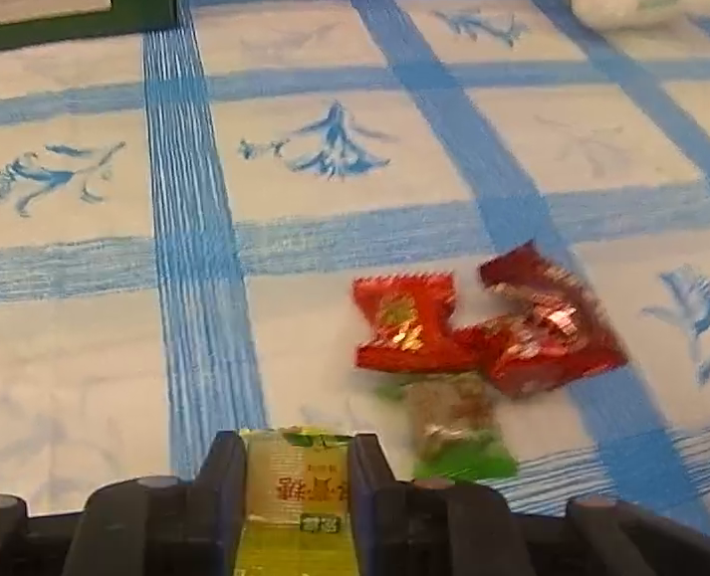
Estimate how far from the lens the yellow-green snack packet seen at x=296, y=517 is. 131 mm
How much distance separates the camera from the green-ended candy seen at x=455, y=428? 202 mm
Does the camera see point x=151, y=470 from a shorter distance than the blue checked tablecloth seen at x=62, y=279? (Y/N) Y
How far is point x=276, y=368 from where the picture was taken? 226 mm
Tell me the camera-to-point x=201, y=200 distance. 278 mm
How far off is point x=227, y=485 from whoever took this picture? 112 mm
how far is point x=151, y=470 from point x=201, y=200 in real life 117 mm
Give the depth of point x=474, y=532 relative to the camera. 89 mm
